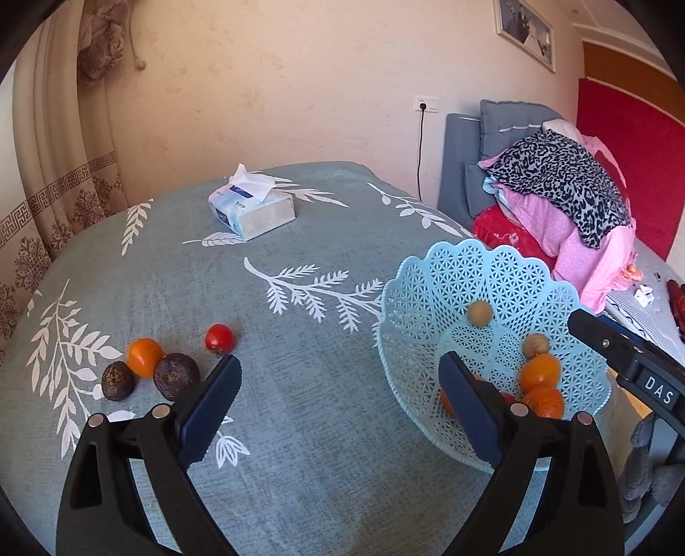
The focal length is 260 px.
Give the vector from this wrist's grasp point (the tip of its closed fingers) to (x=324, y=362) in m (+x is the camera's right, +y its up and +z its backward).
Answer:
(-0.012, -0.032, -0.082)

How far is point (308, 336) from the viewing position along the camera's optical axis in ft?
0.76

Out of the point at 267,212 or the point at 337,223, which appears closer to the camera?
the point at 267,212

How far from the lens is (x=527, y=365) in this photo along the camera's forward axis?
170 millimetres

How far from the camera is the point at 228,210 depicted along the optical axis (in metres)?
0.34

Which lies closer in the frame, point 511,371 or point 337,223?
point 511,371

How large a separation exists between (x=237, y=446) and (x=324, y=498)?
0.07 m

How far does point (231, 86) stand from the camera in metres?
0.78

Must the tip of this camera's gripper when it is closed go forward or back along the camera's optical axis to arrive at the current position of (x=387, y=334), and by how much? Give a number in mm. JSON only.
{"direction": "forward", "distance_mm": 47}

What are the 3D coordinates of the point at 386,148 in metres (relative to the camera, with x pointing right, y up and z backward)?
(0.245, 0.700, -1.233)

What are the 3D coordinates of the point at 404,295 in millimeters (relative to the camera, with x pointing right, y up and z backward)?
(54, -11, -213)

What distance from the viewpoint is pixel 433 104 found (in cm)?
116.3

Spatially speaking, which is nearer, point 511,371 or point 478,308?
point 511,371

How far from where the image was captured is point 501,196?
3.816ft

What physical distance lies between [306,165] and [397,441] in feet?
1.81

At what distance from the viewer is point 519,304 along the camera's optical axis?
22.6cm

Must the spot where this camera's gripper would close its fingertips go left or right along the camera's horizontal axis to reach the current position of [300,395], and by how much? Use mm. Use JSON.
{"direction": "left", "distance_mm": 30}

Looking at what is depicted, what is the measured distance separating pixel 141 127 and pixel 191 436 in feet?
3.91

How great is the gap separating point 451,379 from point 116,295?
15.31 inches

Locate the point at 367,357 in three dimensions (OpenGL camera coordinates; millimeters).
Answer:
(24, -64, -215)

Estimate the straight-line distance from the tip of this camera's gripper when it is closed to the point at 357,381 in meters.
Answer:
0.08

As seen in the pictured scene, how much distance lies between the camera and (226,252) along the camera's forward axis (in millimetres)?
328

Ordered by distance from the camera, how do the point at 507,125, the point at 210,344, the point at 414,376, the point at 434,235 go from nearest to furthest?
the point at 414,376 → the point at 210,344 → the point at 434,235 → the point at 507,125

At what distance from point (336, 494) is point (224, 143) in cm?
116.2

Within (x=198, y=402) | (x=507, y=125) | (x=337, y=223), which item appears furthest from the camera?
(x=507, y=125)

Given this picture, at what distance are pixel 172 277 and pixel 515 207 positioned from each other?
1433 mm

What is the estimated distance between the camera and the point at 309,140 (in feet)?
3.48
